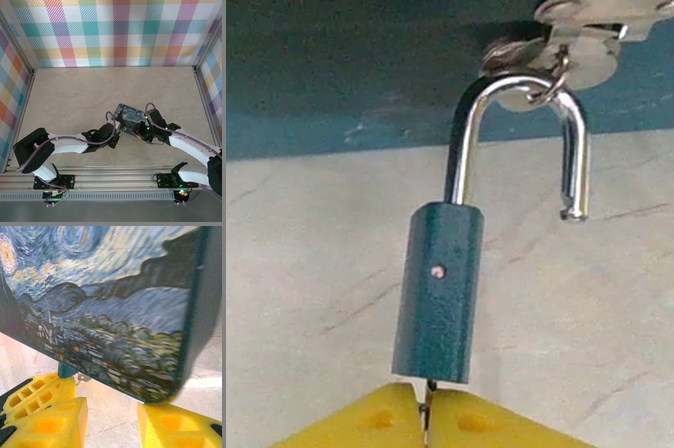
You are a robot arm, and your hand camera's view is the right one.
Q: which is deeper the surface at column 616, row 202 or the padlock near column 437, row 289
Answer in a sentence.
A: Of the surface at column 616, row 202 and the padlock near column 437, row 289, the more remote from the camera is the surface at column 616, row 202.
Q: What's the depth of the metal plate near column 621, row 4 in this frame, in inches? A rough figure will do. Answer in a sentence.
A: Relative to the camera, the metal plate near column 621, row 4 sits at a depth of 3 inches.
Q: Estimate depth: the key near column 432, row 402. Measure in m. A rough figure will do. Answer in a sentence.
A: In camera coordinates, the key near column 432, row 402 has a depth of 0.09 metres.
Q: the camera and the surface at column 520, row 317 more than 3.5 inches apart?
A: yes
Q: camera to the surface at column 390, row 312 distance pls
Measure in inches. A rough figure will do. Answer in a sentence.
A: The range from the camera to the surface at column 390, row 312 is 5 inches.
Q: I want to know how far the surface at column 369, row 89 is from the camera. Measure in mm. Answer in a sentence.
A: The camera sees the surface at column 369, row 89 at a depth of 102 millimetres.
